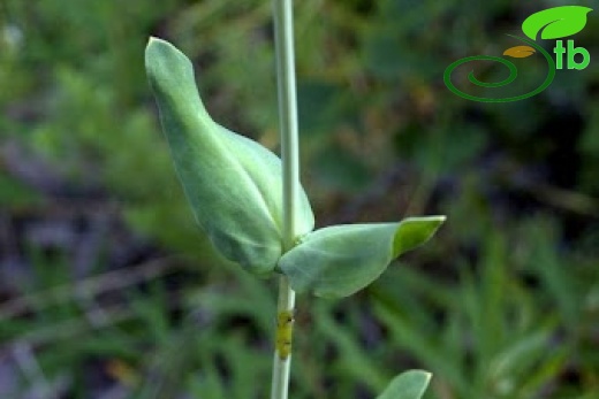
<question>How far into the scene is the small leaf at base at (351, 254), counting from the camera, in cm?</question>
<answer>The small leaf at base at (351, 254) sits 30.2 cm from the camera.</answer>
